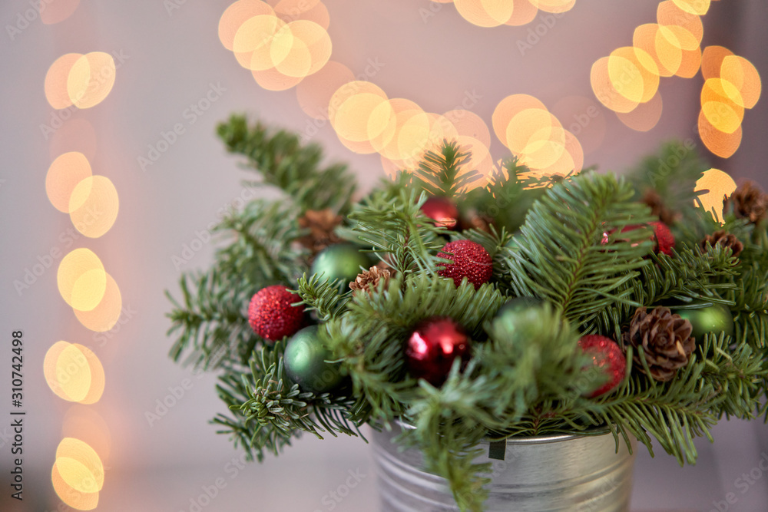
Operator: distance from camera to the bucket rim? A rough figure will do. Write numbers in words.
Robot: twenty-four centimetres
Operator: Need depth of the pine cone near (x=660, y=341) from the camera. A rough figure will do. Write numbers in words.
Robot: twenty-four centimetres
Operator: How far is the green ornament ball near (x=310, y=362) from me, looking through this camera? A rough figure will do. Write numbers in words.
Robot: twenty-six centimetres
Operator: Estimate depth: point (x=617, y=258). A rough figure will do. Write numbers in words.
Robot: twenty-three centimetres
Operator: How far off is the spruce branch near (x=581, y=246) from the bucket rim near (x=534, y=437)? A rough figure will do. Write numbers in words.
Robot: nine centimetres
